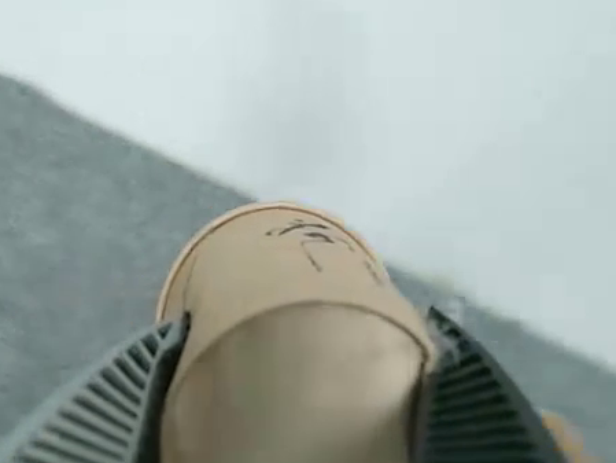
Operator: Please report the distance between the lens and point column 229, row 11. (Unit: millimeters) No need to be exact. Just the number.
Robot: 448
Operator: Work out whether point column 66, row 268 or point column 579, row 184 is the more distant one.
Robot: point column 579, row 184
Operator: What's the distance from my viewpoint to point column 192, row 15 in millimeters? No need to be exact. Just the number.
Robot: 454
Operator: Could you figure out which of point column 80, row 206 and point column 520, row 348 is farther away?
Robot: point column 520, row 348
